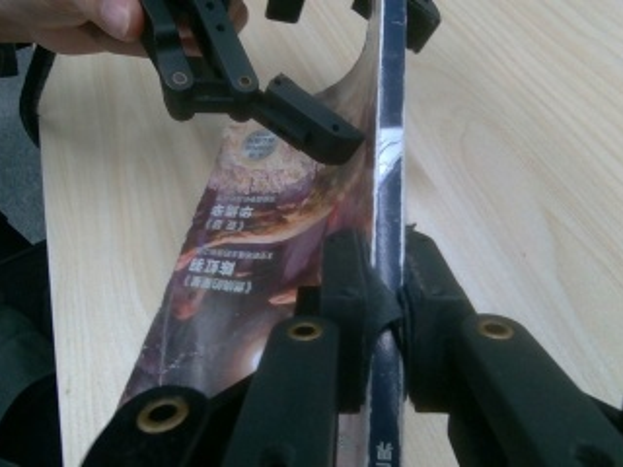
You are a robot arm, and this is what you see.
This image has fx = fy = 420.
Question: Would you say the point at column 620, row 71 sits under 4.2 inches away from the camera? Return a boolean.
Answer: False

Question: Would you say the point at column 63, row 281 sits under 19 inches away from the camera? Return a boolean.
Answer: True

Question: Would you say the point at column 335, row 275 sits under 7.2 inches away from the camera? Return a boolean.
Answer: True

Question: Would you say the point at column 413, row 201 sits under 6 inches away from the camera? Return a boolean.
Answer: False

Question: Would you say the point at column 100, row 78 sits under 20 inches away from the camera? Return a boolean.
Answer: True

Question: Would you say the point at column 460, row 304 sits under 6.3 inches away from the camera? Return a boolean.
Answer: True

